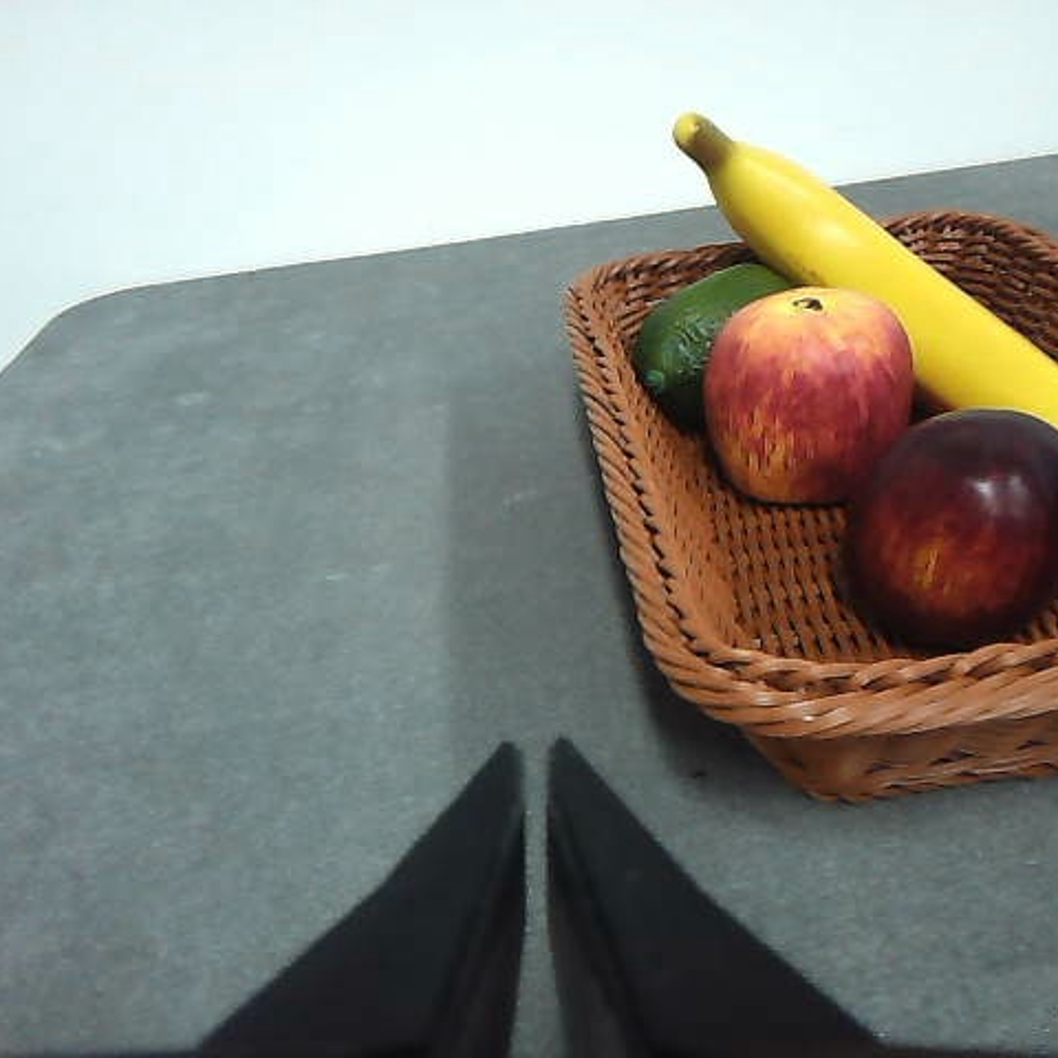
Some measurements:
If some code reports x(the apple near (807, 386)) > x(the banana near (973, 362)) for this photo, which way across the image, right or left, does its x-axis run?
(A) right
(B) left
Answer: B
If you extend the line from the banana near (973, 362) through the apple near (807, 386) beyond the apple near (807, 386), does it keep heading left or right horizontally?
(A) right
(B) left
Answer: B
